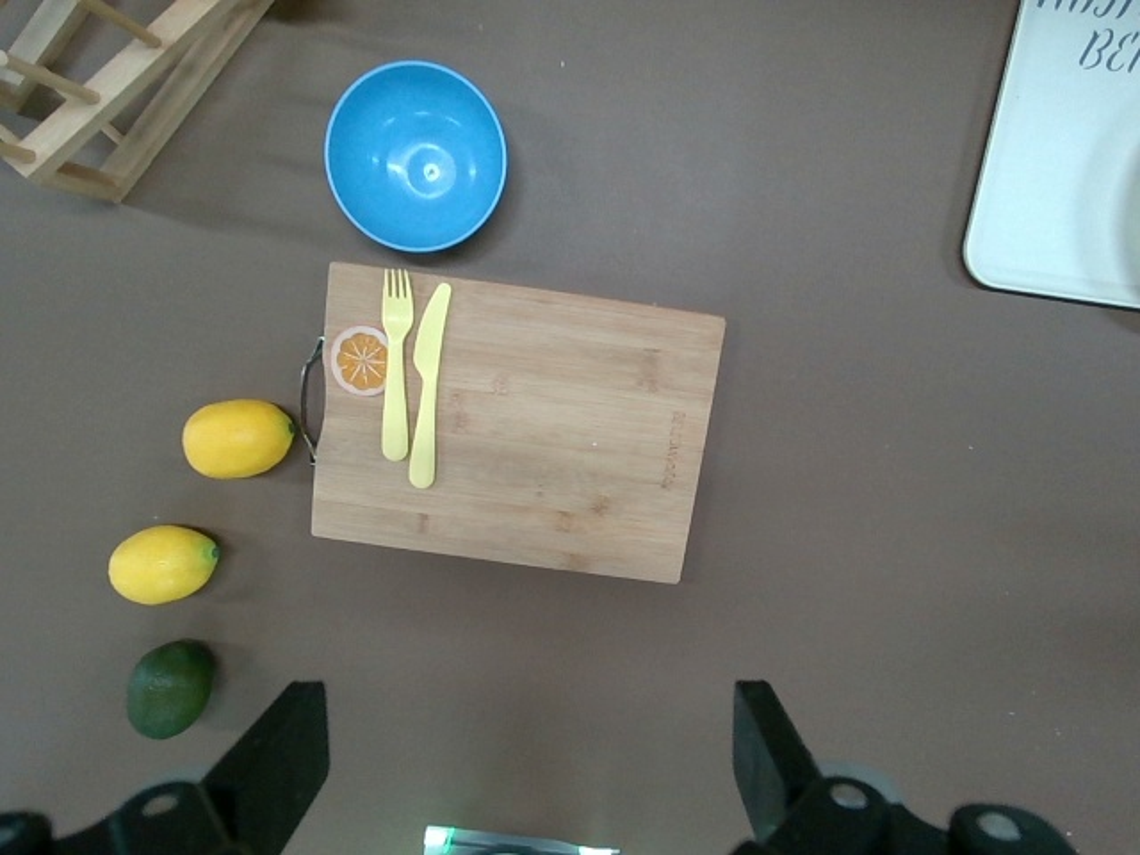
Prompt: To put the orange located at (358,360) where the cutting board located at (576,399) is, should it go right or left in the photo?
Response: right

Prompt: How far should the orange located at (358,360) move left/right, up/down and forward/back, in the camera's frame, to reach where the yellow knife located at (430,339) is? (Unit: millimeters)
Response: right: 60 millimetres, then up: 17 millimetres, then back: 2 millimetres

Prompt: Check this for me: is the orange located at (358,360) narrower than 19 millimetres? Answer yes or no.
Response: no

